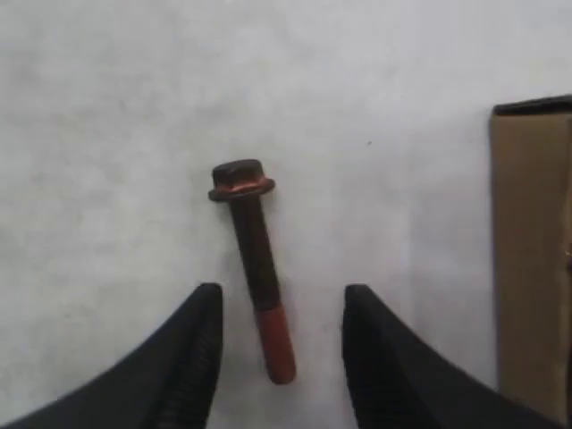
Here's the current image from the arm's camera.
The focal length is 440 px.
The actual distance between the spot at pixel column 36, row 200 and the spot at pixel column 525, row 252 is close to 5.9 inches.
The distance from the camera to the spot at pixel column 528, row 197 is 5.0 inches.
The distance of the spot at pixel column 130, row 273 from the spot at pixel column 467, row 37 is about 5.3 inches.
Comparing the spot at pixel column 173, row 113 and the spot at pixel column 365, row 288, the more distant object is the spot at pixel column 173, row 113.
